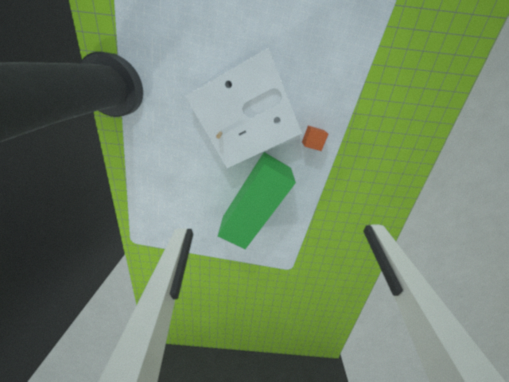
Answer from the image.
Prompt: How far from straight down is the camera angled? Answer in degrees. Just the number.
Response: 27

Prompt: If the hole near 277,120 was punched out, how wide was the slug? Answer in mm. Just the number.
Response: 11

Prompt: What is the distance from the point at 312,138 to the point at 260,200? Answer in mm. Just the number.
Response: 129

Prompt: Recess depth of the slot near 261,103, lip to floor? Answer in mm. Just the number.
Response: 7

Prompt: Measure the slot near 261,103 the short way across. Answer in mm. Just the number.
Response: 23

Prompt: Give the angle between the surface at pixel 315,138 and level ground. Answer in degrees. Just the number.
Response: 0

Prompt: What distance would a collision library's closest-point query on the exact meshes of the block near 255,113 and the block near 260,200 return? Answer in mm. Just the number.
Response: 10

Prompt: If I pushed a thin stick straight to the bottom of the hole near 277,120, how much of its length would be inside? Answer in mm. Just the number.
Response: 10

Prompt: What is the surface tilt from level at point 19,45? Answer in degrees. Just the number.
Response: 90

